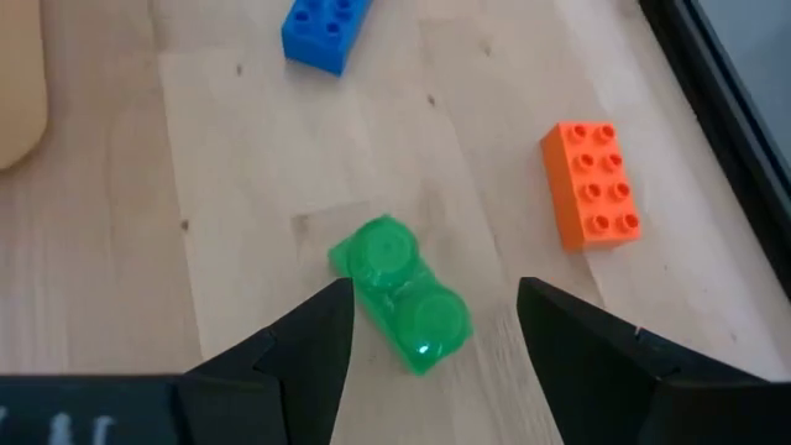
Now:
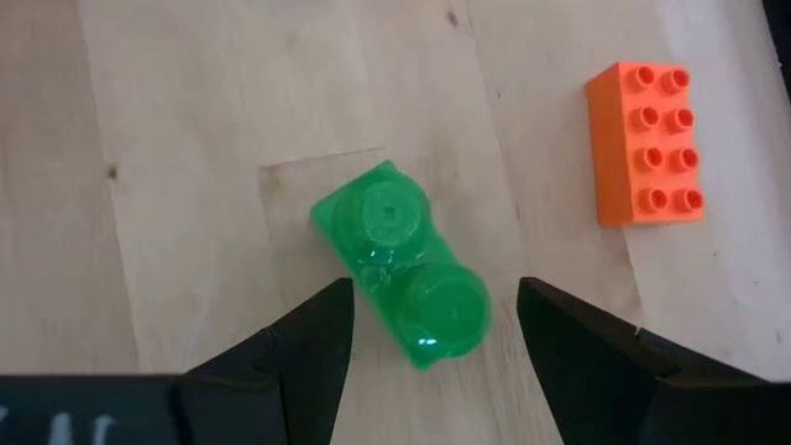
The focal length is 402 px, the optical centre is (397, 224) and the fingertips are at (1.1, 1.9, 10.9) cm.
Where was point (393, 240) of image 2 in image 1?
[391, 269]
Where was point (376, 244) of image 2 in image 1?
[378, 273]
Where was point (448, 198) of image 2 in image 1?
[438, 234]
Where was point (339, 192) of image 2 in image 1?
[351, 235]
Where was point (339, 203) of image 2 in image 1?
[351, 243]
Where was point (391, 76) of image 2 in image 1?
[388, 145]
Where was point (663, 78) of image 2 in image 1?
[594, 132]
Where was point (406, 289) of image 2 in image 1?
[403, 308]
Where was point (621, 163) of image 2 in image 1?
[570, 198]
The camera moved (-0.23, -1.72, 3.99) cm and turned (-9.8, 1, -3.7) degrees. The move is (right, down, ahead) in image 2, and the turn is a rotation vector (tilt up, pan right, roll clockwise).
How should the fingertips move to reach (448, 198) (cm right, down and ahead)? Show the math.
In image 1: (438, 234)
Lens distortion: small
With the camera's turn undone = (438, 234) rotated by (9.8, -1, 3.7) degrees = (433, 167)
Parallax in y = 167 - 198 = -31 px
Pixels from centre = 167 - 224 = -57 px
Depth = (focal length * move down - pixels from centre * move ahead) / parallax = (402 * (-1.72) - (-57) * 3.99) / (-31) = (-691.44 - (-227.43)) / (-31) = -464.01 / (-31) = 15.0 cm
Right of the camera = (x - centre x) * depth / focal length = (448 - 397) * 15.0 / 402 = 1.9 cm
Down from the camera = (y - centre y) * depth / focal length = (198 - 224) * 15.0 / 402 = -1.0 cm
Offset = (right, down, depth) - fingertips = (1.9, -1.0, 15.0) - (1.1, 1.9, 10.9) = (0.8, -2.9, 4.1) cm
Between the fingers? no
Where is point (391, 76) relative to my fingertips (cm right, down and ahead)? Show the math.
In image 1: (388, 145)
Lens distortion: small
With the camera's turn undone = (388, 145) rotated by (9.8, -1, 3.7) degrees = (388, 70)
Parallax in y = 70 - 76 = -6 px, too small to triangulate
Estimated depth ≈ 15.0 cm
Right of the camera = (x - centre x) * depth / focal length = (391 - 397) * 15.0 / 402 = -0.2 cm
Down from the camera = (y - centre y) * depth / focal length = (76 - 224) * 15.0 / 402 = -5.5 cm
Offset = (right, down, depth) - fingertips = (-0.2, -5.5, 15.0) - (1.1, 1.9, 10.9) = (-1.3, -7.4, 4.1) cm
Between the fingers? no
